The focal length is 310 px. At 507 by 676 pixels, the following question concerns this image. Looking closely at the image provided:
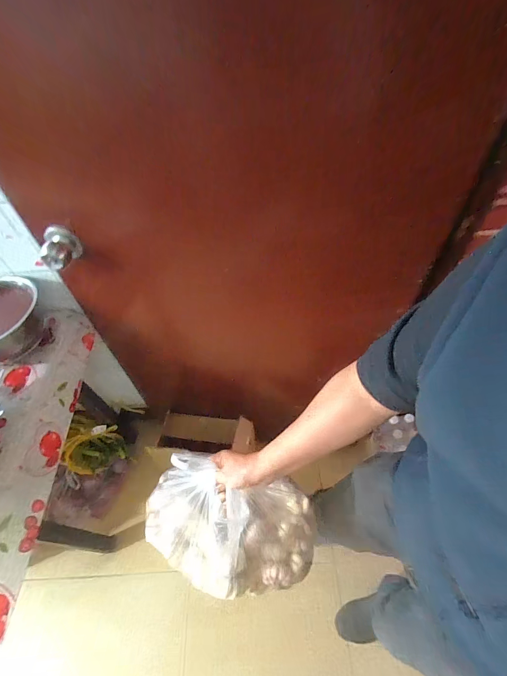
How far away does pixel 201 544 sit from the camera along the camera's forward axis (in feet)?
1.952

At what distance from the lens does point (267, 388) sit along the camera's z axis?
3.999ft

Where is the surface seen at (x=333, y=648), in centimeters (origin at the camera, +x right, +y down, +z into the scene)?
(25.9, 99.7, 100.3)

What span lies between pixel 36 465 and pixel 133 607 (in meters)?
0.765

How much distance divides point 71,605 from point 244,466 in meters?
1.090

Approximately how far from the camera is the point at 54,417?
738 millimetres

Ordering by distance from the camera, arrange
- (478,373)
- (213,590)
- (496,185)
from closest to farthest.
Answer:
1. (478,373)
2. (496,185)
3. (213,590)

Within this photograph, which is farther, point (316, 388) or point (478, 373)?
point (316, 388)

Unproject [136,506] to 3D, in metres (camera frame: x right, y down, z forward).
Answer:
(-0.469, 0.676, 1.245)

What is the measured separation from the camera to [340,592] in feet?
3.535

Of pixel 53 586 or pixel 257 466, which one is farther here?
pixel 53 586

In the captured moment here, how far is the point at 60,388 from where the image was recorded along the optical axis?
77.3cm

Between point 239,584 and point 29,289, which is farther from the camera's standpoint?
point 29,289

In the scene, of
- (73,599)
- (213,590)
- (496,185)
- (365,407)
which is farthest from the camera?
(73,599)

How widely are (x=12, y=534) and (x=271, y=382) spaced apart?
838 mm

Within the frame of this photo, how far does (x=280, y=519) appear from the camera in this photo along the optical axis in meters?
0.623

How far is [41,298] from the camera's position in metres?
0.850

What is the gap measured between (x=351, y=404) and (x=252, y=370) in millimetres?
752

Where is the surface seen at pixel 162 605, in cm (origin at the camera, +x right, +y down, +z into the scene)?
(-31.1, 92.0, 107.2)

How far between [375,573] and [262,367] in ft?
2.669

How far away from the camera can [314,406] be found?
0.477 m

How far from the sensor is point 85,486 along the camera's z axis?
3.833 feet

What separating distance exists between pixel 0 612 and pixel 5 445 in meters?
0.287
